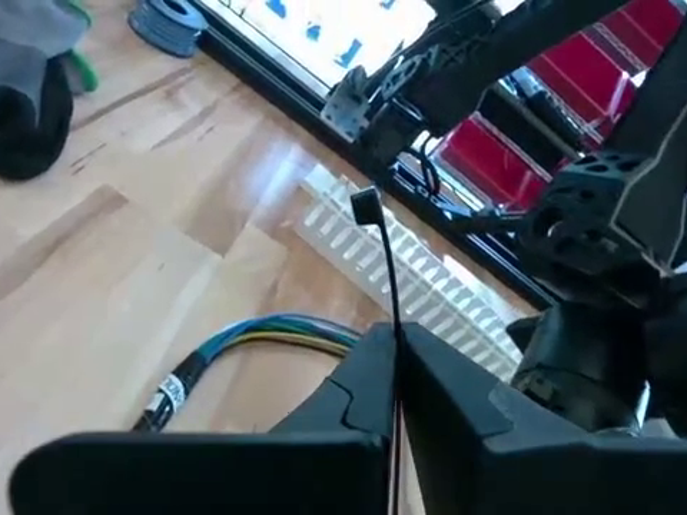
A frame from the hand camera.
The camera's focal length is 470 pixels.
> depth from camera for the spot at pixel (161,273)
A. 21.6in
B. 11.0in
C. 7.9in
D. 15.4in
B.
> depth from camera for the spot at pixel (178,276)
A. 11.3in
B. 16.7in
A.
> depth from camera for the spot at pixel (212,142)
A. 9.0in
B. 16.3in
B.
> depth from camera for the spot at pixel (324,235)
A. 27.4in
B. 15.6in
B.
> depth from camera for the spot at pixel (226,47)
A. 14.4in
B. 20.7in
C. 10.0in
B.
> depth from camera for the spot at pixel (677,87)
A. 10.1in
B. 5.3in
A.
